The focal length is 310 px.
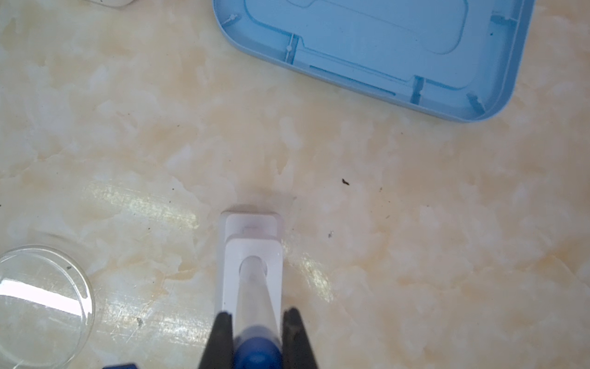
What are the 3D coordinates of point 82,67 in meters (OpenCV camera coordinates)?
(-0.161, -0.083, 0.209)

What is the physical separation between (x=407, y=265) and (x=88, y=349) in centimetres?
25.0

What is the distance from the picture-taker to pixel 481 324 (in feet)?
0.938

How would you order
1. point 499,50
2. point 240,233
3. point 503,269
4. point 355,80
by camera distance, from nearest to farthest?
point 240,233, point 355,80, point 499,50, point 503,269

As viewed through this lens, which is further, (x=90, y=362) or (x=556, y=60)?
(x=556, y=60)

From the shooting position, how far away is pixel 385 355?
0.270 meters

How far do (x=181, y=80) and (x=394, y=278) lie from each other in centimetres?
22.2

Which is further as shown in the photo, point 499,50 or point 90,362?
point 499,50

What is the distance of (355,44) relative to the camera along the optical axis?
0.245m

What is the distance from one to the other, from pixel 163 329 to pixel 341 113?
0.206 metres

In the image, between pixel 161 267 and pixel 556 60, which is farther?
pixel 556 60

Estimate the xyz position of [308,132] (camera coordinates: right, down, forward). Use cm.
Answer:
(0.9, -3.9, 24.8)

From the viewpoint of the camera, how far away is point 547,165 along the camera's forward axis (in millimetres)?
292

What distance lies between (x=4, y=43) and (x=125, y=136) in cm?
11.0

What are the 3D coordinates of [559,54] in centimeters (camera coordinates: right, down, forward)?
(22.3, -10.6, 29.1)

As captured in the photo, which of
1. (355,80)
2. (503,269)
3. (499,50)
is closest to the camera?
(355,80)

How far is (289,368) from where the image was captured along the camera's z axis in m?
0.075

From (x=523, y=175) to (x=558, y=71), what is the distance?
0.297 ft

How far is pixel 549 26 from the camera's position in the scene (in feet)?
0.944

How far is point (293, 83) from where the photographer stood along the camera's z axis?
0.800 ft

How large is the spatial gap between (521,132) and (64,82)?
14.52 inches

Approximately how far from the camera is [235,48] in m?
0.233

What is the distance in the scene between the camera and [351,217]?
0.850ft
